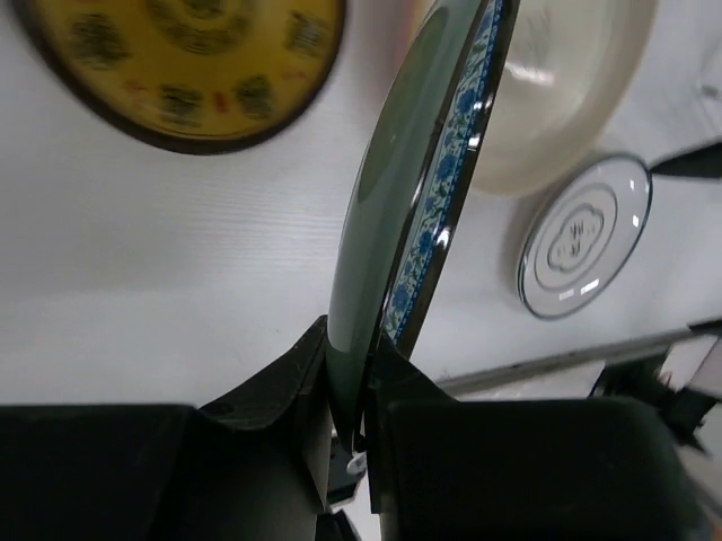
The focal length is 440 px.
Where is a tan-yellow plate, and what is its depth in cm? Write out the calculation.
Location: (192, 76)
Endpoints: (61, 77), (326, 77)
Apparent span = 326 - 61 = 265 px
Real span ≈ 12.5 cm
Depth = focal length × real span / apparent span = 440 × 12.5 / 265 = 20.8 cm
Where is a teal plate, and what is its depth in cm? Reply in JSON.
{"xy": [422, 152], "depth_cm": 9.1}
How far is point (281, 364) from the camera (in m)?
0.099
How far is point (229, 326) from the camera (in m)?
0.311
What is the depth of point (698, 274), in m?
0.672
